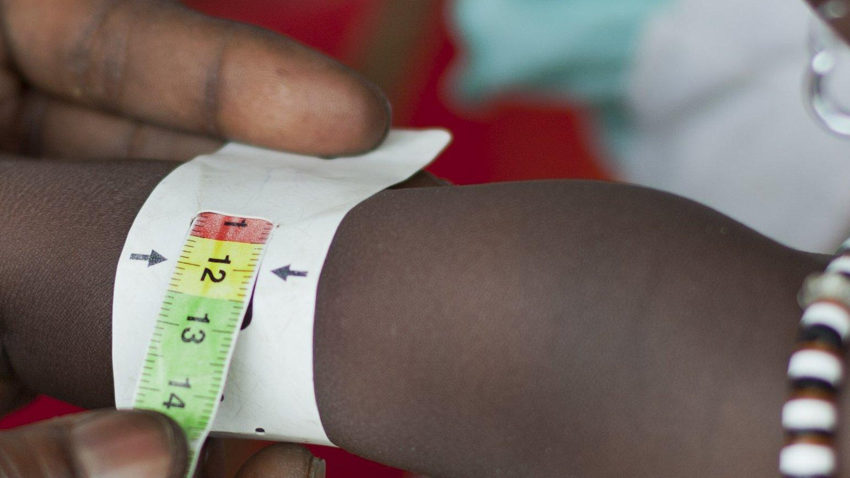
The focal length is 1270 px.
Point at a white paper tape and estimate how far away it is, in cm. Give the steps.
Location: (281, 278)
Opposite edges: (127, 406), (394, 130)
Size in pixels = sqrt((394 - 127)**2 + (406 - 130)**2) = 384 px
Physical size ~ 6.3 cm
Distance from the camera = focal length * physical size / size in pixels = 1270 * 6.3 / 384 = 20.8 cm
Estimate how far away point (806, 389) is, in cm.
17.3
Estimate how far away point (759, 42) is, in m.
0.30
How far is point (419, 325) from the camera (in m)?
0.20
